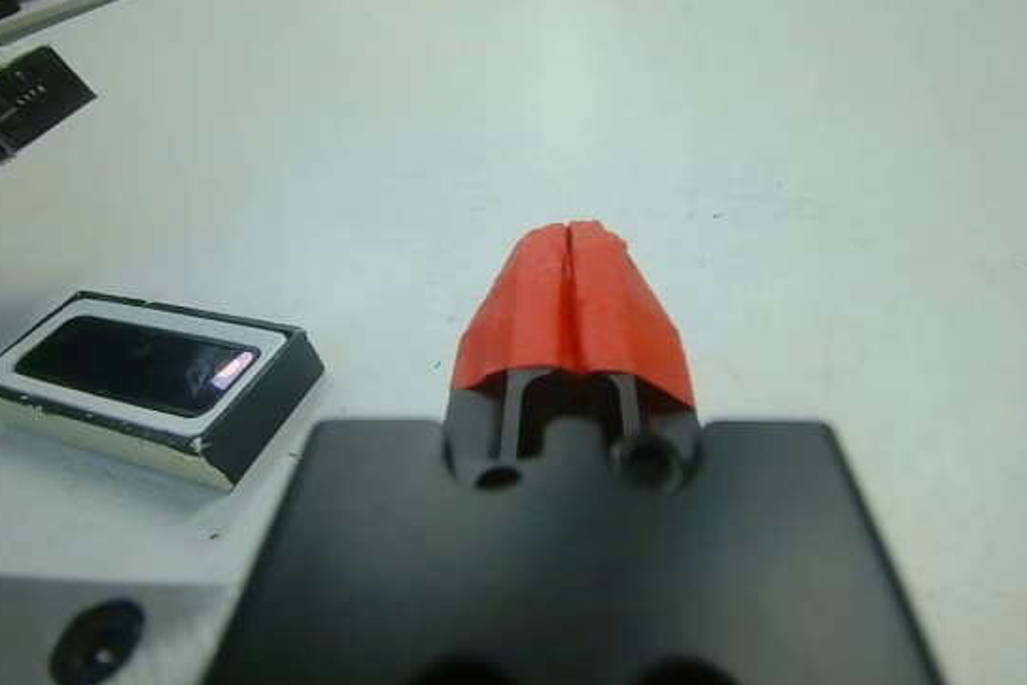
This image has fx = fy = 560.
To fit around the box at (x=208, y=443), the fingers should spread 5.5 centimeters.
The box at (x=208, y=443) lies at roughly 15.6 centimeters from the camera.
